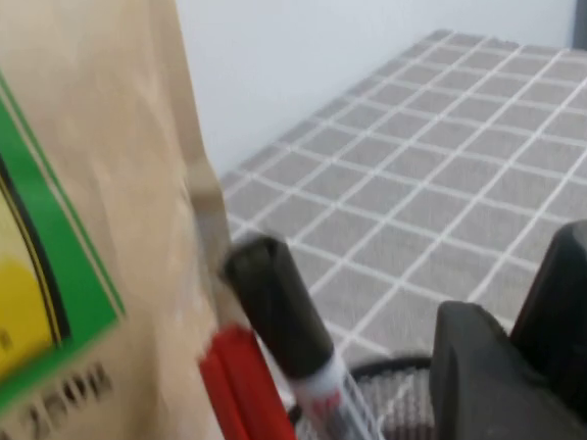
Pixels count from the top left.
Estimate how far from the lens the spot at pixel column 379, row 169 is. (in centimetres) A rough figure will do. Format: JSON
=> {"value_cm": 46}
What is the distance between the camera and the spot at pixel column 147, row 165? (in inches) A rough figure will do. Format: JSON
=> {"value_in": 6}
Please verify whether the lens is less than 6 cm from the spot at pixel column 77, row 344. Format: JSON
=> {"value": false}
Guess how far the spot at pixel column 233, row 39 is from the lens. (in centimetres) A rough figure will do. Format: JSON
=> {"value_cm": 45}
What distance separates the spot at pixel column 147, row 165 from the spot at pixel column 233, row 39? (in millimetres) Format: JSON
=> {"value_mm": 321}
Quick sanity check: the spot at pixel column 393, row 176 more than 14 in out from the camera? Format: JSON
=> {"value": true}
